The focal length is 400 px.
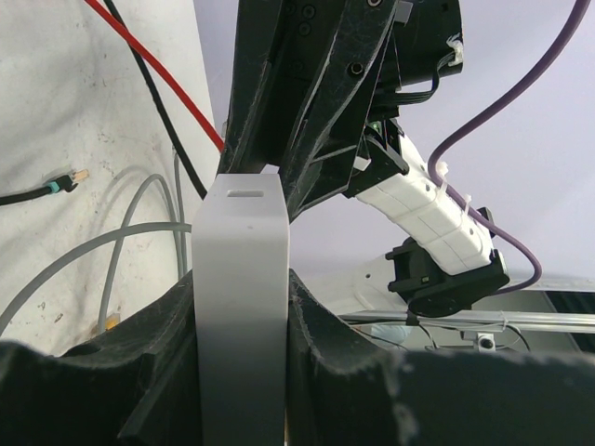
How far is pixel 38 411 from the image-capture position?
0.119ft

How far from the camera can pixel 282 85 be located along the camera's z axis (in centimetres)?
20.0

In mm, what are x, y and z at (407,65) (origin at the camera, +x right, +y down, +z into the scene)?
(71, -102, 268)

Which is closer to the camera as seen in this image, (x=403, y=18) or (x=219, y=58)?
(x=403, y=18)

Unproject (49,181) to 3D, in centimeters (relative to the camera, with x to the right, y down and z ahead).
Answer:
(-20.7, -3.5, 31.6)

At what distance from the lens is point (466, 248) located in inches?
17.12

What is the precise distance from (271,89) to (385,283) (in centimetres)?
39.2

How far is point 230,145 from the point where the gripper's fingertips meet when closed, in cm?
5.9

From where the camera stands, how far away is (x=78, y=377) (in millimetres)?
41

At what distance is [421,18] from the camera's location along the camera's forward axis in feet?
0.837

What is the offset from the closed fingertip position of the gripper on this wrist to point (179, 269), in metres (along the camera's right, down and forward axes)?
(-0.155, 0.051, 0.434)

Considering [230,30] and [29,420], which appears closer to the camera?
[29,420]

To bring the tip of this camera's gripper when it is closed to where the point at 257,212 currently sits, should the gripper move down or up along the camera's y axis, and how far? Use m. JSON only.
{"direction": "up", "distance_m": 0.021}

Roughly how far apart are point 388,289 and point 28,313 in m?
0.399

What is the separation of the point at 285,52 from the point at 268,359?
0.496 feet

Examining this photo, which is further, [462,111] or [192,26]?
[462,111]

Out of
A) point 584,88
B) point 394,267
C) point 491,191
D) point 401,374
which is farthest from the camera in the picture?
point 491,191

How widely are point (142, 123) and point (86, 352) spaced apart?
462 millimetres

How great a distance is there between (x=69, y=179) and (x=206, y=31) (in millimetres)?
473

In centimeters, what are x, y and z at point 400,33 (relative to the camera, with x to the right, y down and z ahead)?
(6.4, -11.9, 25.9)

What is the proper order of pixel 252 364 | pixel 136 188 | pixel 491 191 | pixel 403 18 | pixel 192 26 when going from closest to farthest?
pixel 252 364 < pixel 403 18 < pixel 136 188 < pixel 192 26 < pixel 491 191

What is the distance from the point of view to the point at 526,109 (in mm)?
773

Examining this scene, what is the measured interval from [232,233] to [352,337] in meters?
0.034

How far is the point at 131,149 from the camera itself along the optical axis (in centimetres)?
45.0

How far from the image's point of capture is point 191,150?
64.0 cm

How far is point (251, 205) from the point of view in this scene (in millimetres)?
101

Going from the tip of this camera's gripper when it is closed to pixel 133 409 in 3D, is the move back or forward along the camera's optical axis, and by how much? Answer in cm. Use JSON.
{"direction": "back", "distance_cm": 9.4}
